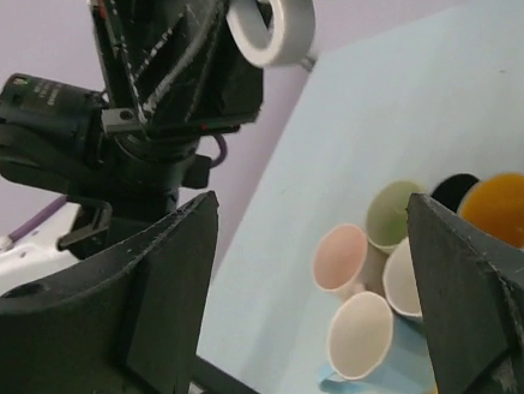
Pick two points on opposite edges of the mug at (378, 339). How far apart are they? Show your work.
True size ≈ 8.2 cm
Opposite edges: (375, 389), (381, 297)
Size in pixels = sqrt((381 - 375)^2 + (389 - 297)^2) = 92 px
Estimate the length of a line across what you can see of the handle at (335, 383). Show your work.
True size ≈ 4.1 cm
Opposite edges: (317, 372), (350, 393)
Size in pixels = sqrt((350 - 317)^2 + (393 - 372)^2) = 39 px
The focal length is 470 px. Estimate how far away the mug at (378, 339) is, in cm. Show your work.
Distance from the camera = focal length * true size / size in pixels = 470 * 8.2 / 92 = 41.9 cm
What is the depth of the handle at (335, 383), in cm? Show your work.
Distance from the camera = focal length * true size / size in pixels = 470 * 4.1 / 39 = 49.4 cm
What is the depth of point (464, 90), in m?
0.693
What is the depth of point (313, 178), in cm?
86.0
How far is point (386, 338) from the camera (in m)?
0.435
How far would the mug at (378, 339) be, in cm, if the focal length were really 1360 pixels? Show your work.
Distance from the camera = focal length * true size / size in pixels = 1360 * 8.2 / 92 = 121.2 cm
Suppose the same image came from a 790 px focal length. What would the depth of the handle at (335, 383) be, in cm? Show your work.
Distance from the camera = focal length * true size / size in pixels = 790 * 4.1 / 39 = 83.1 cm
